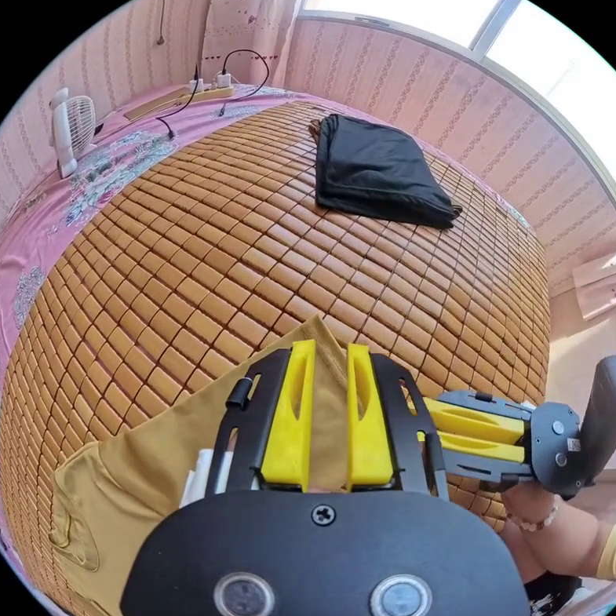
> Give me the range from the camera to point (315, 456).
~7.4 inches
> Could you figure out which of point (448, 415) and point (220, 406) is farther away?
Point (220, 406)
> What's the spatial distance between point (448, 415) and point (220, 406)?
~8.1 inches
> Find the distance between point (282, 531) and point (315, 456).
~7.1 inches
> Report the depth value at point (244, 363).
~8.8 inches
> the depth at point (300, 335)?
~9.5 inches
